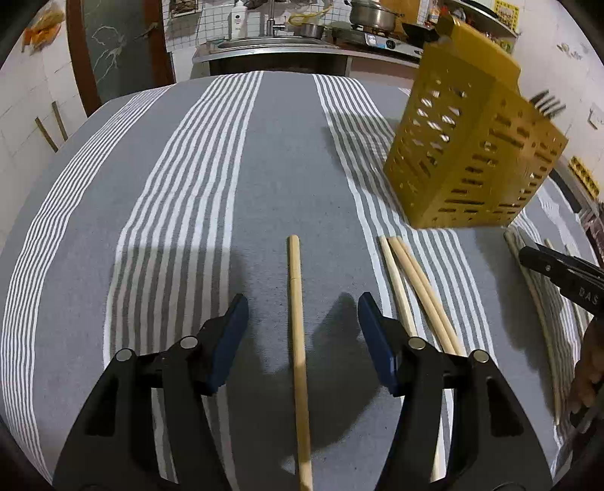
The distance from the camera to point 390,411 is 9.4 cm.
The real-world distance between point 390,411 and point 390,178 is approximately 18.3 cm.
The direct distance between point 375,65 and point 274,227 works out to 110.8 cm.
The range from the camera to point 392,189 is 19.2 cm.
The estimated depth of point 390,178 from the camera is 19.5 cm.
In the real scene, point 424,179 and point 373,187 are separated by 4.9 cm, point to point.
